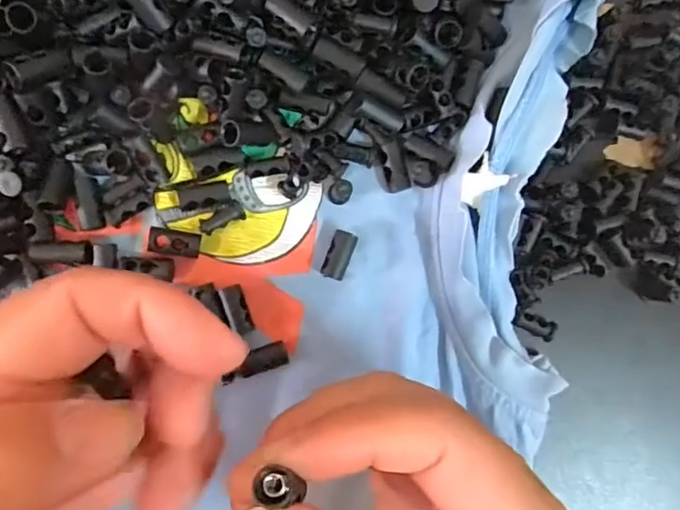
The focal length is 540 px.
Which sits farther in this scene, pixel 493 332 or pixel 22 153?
pixel 493 332

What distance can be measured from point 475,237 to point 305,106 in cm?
7.9

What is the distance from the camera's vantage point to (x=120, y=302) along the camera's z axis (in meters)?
0.12

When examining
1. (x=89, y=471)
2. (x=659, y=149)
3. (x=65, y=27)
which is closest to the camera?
(x=89, y=471)

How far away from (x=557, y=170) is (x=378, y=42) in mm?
85

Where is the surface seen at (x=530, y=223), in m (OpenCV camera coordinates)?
(0.073, -0.012, 0.209)

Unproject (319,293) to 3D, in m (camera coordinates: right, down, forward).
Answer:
(-0.008, 0.015, 0.202)

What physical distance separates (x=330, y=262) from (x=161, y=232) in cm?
6.1

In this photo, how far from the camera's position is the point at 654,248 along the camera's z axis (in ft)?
0.71

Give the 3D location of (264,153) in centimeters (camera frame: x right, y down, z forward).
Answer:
(-2.8, -3.8, 20.2)

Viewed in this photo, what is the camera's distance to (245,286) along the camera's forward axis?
0.20m

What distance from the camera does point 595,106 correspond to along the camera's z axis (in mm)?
213

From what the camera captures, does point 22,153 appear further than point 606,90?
No

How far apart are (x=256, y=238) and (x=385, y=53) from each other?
0.268ft

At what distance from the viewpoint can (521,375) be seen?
8.00 inches

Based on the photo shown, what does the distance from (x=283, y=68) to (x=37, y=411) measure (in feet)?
0.43

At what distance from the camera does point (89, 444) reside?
4.47 inches

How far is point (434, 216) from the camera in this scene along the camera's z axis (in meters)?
0.21

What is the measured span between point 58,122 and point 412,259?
0.437ft

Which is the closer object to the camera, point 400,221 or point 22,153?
point 22,153

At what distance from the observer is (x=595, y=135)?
0.700ft

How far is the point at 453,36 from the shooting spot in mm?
198

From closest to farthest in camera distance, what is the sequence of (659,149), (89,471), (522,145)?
(89,471) < (522,145) < (659,149)
